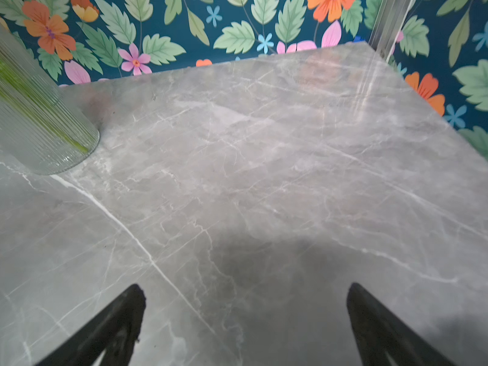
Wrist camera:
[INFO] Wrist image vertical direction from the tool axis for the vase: up
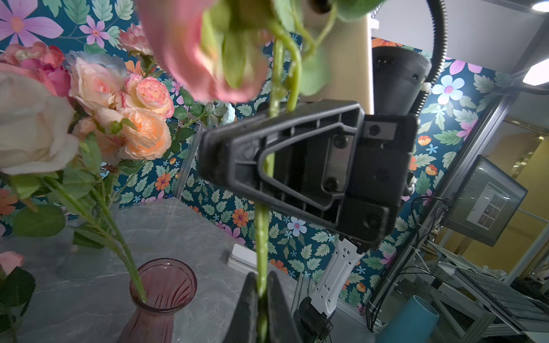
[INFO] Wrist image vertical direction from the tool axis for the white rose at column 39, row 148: up
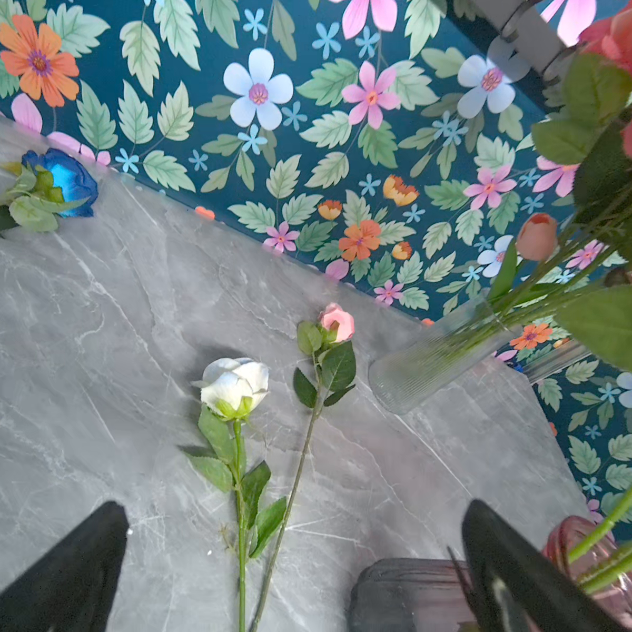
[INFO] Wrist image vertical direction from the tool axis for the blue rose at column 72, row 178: up
